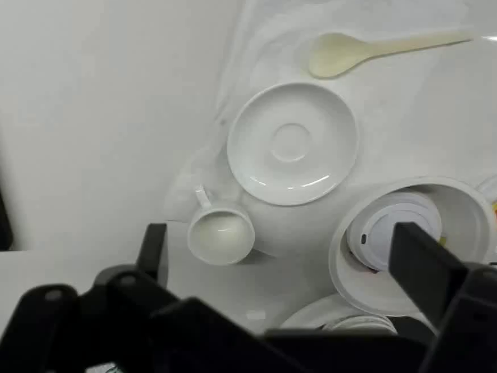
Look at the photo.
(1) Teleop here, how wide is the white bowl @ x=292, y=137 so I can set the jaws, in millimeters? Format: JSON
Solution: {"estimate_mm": 119}
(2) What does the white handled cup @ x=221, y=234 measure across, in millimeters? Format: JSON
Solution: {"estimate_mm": 61}
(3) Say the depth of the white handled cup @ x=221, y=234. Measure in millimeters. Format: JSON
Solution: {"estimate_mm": 425}
